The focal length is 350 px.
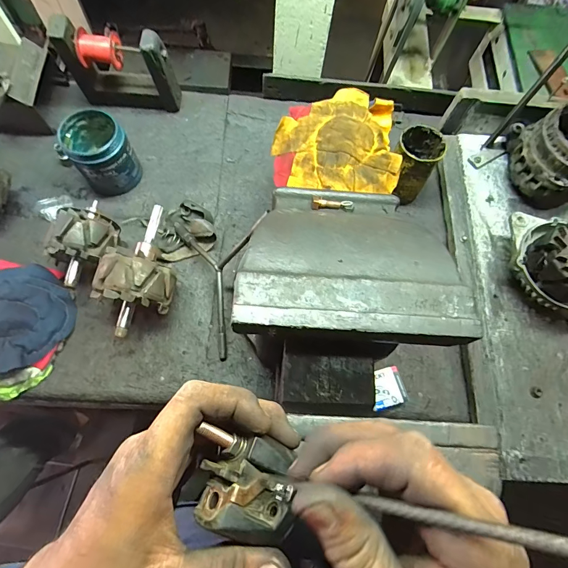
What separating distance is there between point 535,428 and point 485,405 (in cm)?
7.4

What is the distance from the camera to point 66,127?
534 mm

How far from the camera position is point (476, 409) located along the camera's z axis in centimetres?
50.6

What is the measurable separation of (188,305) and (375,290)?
0.344 meters

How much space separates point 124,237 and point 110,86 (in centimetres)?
28.8

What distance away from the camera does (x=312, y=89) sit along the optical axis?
2.184 ft

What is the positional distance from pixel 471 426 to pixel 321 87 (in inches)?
24.76

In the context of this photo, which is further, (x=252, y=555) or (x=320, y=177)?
(x=320, y=177)

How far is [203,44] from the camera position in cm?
116.0

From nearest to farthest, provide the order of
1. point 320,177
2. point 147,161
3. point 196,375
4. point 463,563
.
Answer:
1. point 463,563
2. point 320,177
3. point 196,375
4. point 147,161

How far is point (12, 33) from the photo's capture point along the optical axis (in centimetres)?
71.3

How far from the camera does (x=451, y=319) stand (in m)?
0.274

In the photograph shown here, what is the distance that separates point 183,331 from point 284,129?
1.071 feet

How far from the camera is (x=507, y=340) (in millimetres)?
533

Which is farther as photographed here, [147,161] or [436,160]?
[147,161]

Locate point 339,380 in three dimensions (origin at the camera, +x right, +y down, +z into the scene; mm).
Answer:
(59, 102, 369)

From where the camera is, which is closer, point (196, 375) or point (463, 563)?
point (463, 563)

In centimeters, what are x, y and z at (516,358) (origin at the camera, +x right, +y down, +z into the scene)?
(35.1, 11.2, 52.4)

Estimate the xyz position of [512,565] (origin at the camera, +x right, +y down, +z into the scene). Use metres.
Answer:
(0.079, 0.098, 0.120)

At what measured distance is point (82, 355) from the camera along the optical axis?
0.514 m

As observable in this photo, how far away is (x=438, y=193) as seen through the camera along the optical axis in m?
0.655

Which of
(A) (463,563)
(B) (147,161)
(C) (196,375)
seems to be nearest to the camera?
(A) (463,563)

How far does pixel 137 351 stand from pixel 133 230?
20.4cm
